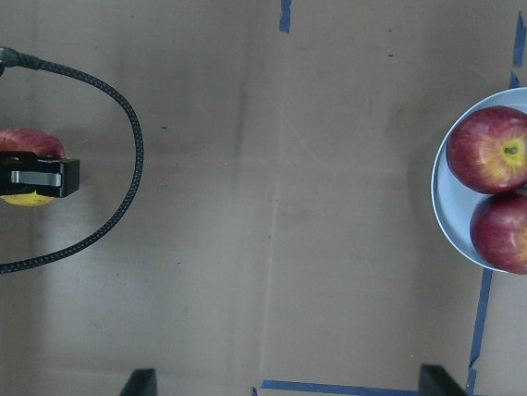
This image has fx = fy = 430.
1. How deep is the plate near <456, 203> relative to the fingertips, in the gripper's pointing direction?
It's 11.2 in.
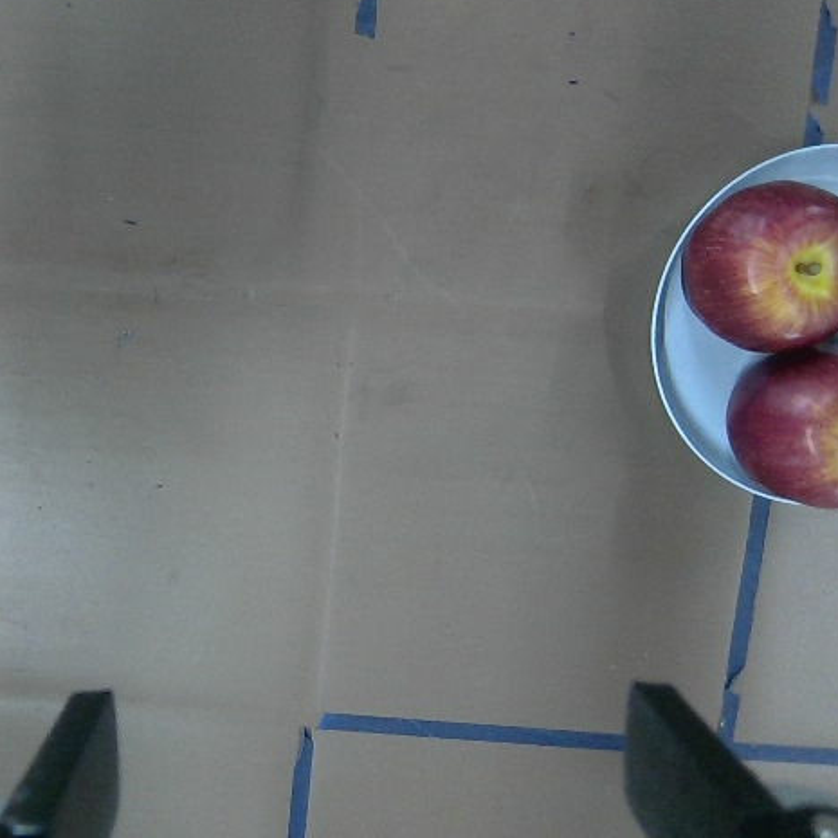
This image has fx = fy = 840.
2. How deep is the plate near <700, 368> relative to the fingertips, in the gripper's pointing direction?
It's 11.1 in.
